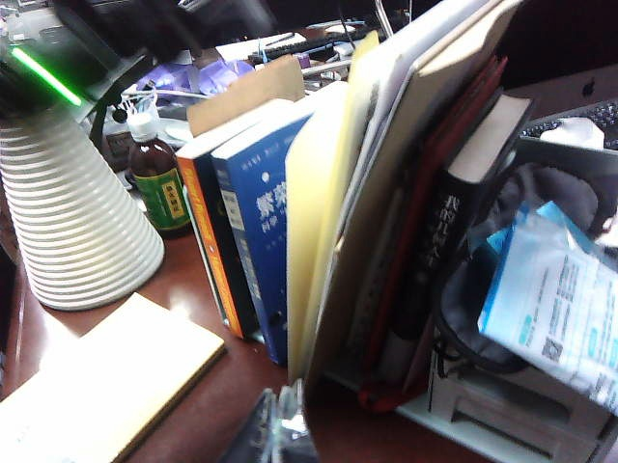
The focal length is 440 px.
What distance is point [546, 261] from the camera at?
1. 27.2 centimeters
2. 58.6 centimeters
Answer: 1
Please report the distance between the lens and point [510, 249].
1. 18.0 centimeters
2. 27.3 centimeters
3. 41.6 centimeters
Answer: 2
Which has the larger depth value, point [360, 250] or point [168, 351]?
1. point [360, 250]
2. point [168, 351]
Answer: 2
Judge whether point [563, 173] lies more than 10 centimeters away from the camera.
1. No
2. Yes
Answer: 2
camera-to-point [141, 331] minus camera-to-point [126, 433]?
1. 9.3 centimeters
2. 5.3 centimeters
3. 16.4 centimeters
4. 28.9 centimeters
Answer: 1
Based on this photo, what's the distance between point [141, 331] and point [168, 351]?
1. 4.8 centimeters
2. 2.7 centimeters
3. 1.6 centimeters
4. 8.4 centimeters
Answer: 1
